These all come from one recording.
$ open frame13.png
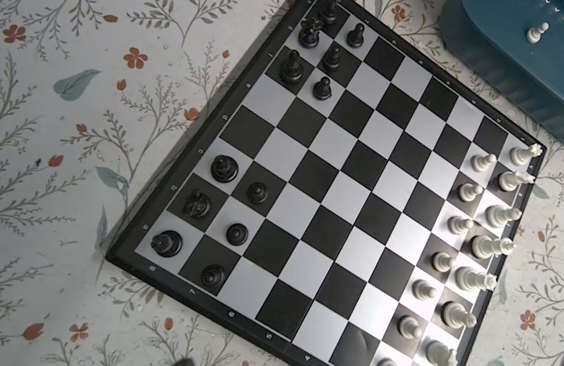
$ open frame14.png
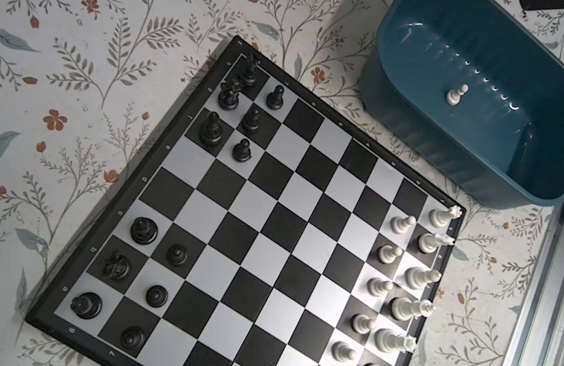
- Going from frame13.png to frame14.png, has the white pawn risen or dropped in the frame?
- Dropped
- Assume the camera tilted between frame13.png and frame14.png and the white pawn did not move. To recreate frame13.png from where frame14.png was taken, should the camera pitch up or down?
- Down
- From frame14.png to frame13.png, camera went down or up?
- Down
